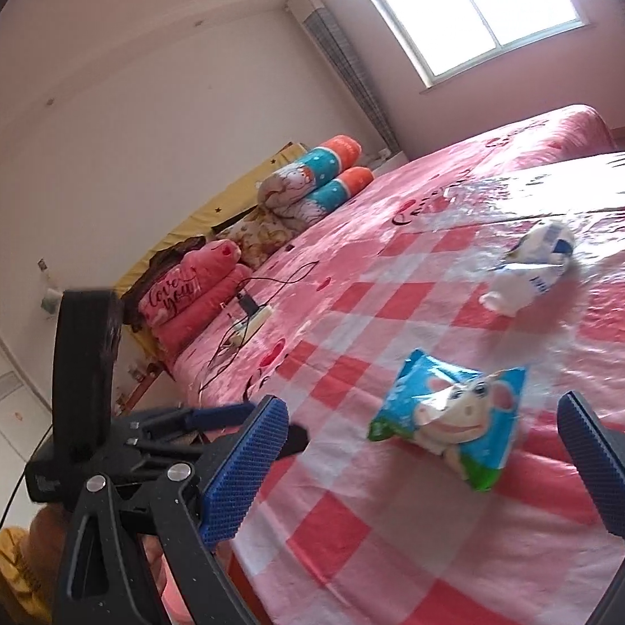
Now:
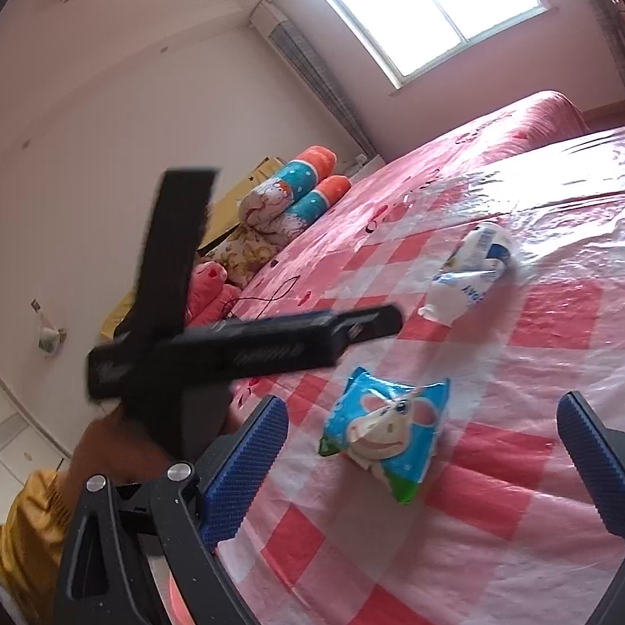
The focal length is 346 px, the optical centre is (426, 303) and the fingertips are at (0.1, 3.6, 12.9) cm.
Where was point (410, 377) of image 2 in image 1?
[470, 363]
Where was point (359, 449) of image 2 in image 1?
[432, 433]
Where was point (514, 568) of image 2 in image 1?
[596, 554]
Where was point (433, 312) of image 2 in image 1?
[498, 299]
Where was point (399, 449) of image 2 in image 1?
[478, 433]
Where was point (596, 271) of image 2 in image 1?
out of view
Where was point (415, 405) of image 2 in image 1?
[494, 389]
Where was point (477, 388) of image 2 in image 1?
[547, 377]
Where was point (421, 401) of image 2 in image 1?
[501, 384]
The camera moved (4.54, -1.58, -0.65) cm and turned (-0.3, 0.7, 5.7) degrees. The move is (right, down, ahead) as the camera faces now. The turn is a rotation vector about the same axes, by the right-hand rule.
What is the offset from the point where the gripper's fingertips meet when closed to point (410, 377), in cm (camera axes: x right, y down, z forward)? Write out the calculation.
In image 1: (470, 363)
Lens distortion: small
With the camera's turn undone = (470, 363) rotated by (0.3, -0.7, -5.7) degrees = (471, 357)
Shift in x = 471 - 410 = 61 px
Pixels from centre = 471 - 426 = 45 px
Depth = (focal length * move right - pixels from centre * move ahead) / shift = (346 * 4.54 - 45 * (-0.65)) / 61 = (1570.84 - (-29.25)) / 61 = 1600.09 / 61 = 26.2 cm
Right of the camera = (x - centre x) * depth / focal length = (410 - 426) * 26.2 / 346 = -1.2 cm
Down from the camera = (y - centre y) * depth / focal length = (377 - 303) * 26.2 / 346 = 5.6 cm
From the fingertips = (right, down, depth) - fingertips = (-1.2, 5.6, 26.2) - (0.1, 3.6, 12.9) = (-1.3, 2.0, 13.3) cm
Would the fingertips close on that exact spot? no
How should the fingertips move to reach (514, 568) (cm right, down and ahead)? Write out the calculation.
In image 1: (596, 554)
Lens distortion: too large to triangulate
Depth by eye ≈ 11.6 cm
Right of the camera ≈ 3.9 cm
Down from the camera ≈ 11.8 cm
From the fingertips = (right, down, depth) - fingertips = (3.9, 11.8, 11.6) - (0.1, 3.6, 12.9) = (3.8, 8.2, -1.3) cm
Would the fingertips close on that exact spot? no
